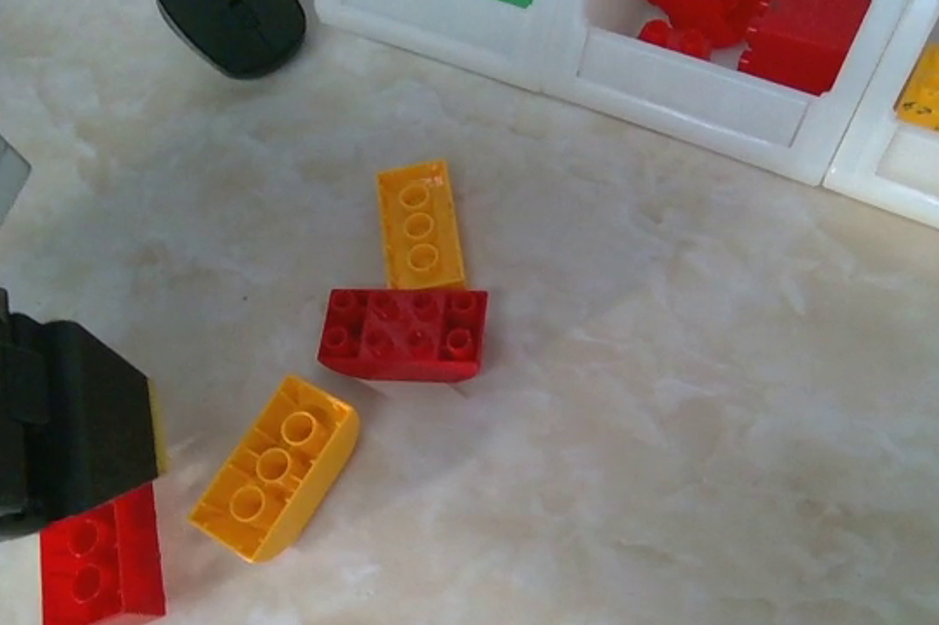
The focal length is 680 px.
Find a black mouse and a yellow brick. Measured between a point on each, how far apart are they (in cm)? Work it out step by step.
Black mouse: at (245, 30), depth ≈ 33.1 cm
Yellow brick: at (271, 485), depth ≈ 24.4 cm
Gap across the image ≈ 21.8 cm
Depth gap = 33.1 - 24.4 = 8.7 cm
Total distance = √(gap across the image² + depth gap²) = √(21.8² + 8.7²) = 23.5 cm
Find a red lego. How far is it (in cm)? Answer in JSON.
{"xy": [97, 554], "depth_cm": 22.8}
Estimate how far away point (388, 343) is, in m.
0.257
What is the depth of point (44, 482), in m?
0.185
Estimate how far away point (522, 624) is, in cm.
23.7
